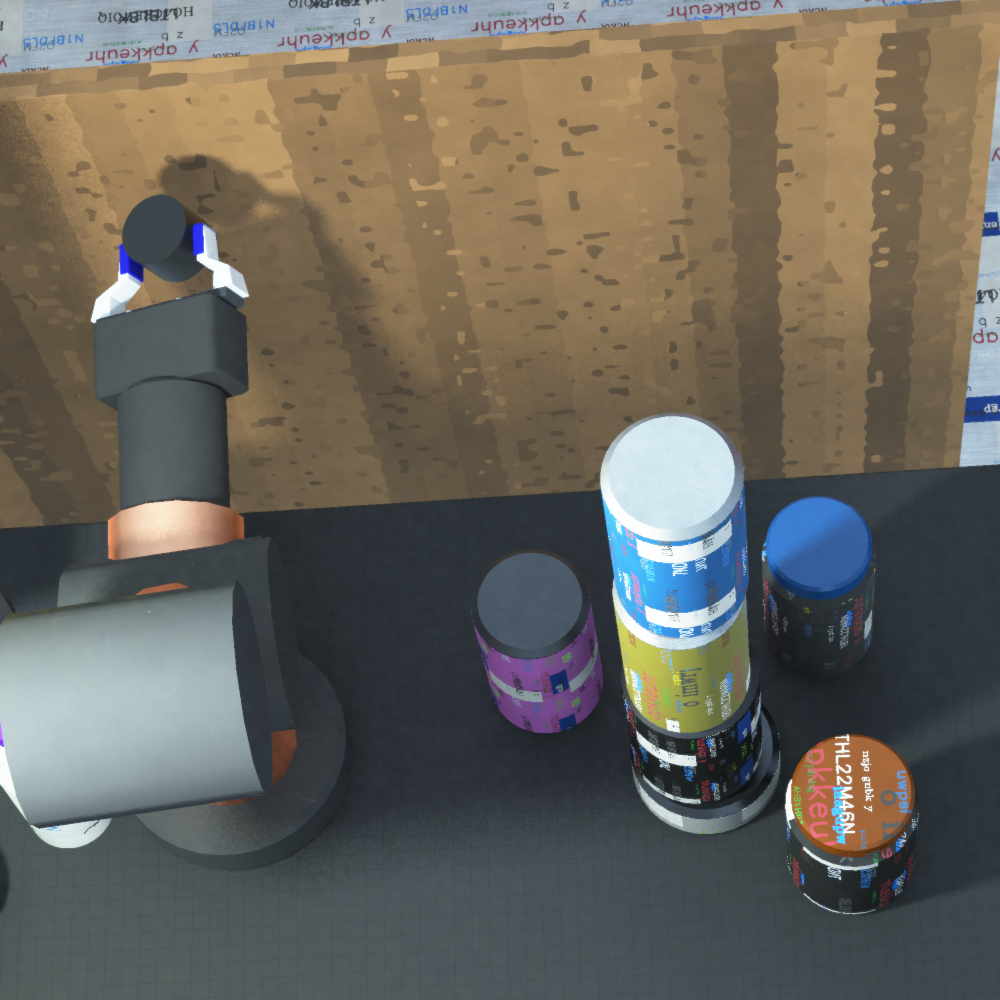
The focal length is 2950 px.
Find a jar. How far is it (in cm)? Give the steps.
Location: (818, 586)
Endpoints: (763, 587), (874, 587)
Span in pixels = 874 - 763 = 111 px
Real span ≈ 6.1 cm
Depth = focal length * real span / span in pixels = 2950 * 6.1 / 111 = 162.1 cm
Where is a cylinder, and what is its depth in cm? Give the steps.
Location: (162, 238)
Endpoints: (130, 213), (196, 257)
Span in pixels = sqrt((196 - 130)^2 + (257 - 213)^2) = 79 px
Real span ≈ 4.8 cm
Depth = focal length * real span / span in pixels = 2950 * 4.8 / 79 = 179.2 cm
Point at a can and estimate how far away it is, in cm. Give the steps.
Location: (676, 524)
Endpoints: (607, 531), (745, 519)
Span in pixels = sqrt((745 - 607)^2 + (531 - 519)^2) = 139 px
Real span ≈ 6.4 cm
Depth = focal length * real span / span in pixels = 2950 * 6.4 / 139 = 135.8 cm
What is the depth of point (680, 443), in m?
1.363
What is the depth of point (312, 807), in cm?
168.3
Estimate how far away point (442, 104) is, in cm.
178.1
